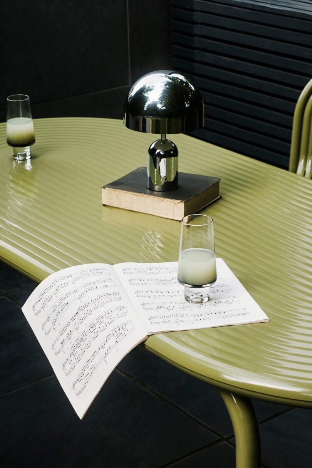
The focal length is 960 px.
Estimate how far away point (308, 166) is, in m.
2.493
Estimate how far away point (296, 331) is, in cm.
151.9
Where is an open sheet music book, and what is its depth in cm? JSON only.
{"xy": [121, 316], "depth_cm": 155.0}
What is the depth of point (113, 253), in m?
1.761
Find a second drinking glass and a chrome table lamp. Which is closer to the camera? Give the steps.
Second drinking glass: at (196, 257), depth ~ 156.4 cm
Chrome table lamp: at (163, 118), depth ~ 183.2 cm
Comparison: 156.4 < 183.2
Answer: second drinking glass
